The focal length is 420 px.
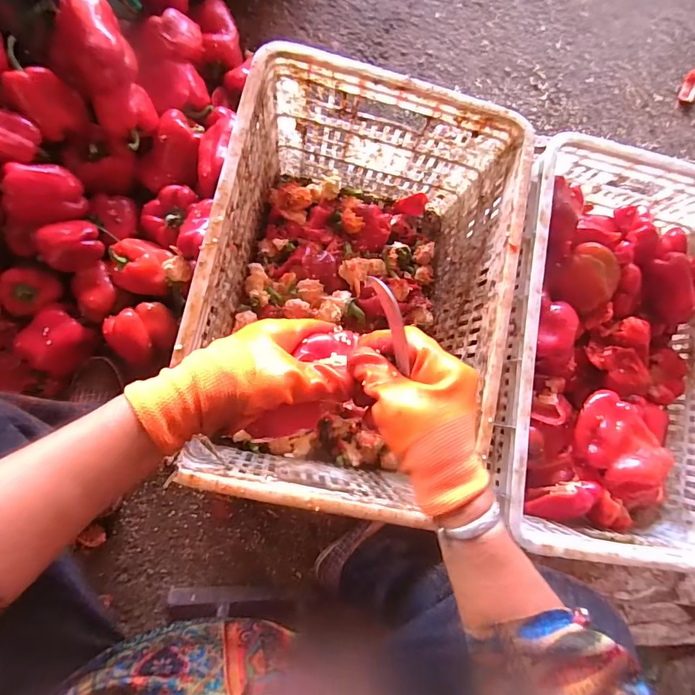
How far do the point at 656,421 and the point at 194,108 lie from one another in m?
0.857

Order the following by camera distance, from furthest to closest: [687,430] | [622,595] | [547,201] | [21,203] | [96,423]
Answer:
[622,595] → [687,430] → [21,203] → [547,201] → [96,423]

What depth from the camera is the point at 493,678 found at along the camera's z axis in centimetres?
28.5

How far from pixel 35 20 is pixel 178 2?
216 mm

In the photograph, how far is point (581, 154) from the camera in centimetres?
55.1

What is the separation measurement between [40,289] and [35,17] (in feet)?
1.167

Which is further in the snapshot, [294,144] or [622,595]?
[622,595]

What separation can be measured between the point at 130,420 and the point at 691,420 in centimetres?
75.4

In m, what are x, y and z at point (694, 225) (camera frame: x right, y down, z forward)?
(0.540, -0.190, 0.659)

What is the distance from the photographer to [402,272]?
0.735 metres

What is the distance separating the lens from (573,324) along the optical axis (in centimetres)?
57.5

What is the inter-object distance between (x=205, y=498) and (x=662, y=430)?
723mm

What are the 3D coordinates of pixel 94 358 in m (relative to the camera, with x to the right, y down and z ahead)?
(-0.393, 0.017, 0.658)

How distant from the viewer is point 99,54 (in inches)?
21.52

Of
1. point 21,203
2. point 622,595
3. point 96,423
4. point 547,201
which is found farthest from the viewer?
point 622,595

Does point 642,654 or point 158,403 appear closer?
point 158,403

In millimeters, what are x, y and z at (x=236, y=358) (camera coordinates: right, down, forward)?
(-80, 8, 305)

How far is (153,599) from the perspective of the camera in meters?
0.669

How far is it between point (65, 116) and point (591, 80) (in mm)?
987

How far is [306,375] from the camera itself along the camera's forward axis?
1.051 feet

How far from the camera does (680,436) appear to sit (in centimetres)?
64.8

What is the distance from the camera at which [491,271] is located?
1.756 feet
